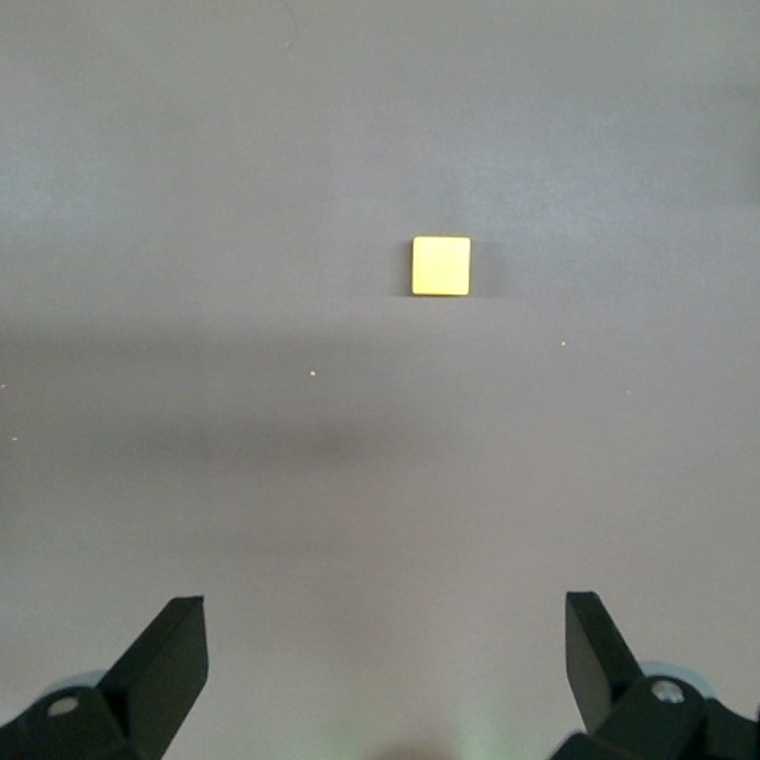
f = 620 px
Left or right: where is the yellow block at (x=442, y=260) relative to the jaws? Right.
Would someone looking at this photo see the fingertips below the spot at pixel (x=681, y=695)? No.
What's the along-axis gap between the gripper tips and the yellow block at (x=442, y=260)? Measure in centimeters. Approx. 38.5 centimeters.
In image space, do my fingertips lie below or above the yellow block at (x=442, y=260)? Below.
